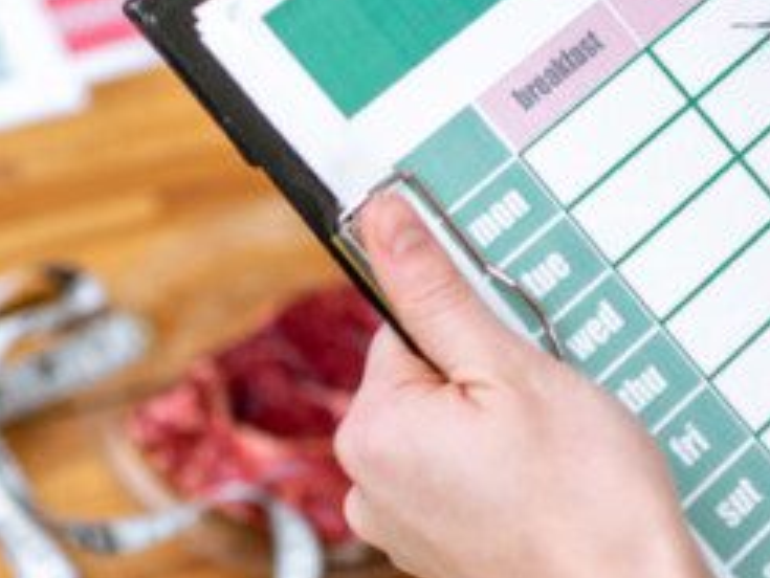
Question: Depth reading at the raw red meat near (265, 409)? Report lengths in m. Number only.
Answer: 1.121

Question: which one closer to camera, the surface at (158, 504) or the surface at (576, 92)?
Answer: surface at (576, 92)

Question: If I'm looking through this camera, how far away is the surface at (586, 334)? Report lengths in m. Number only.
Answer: 0.882

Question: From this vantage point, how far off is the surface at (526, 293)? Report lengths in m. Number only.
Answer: 0.874

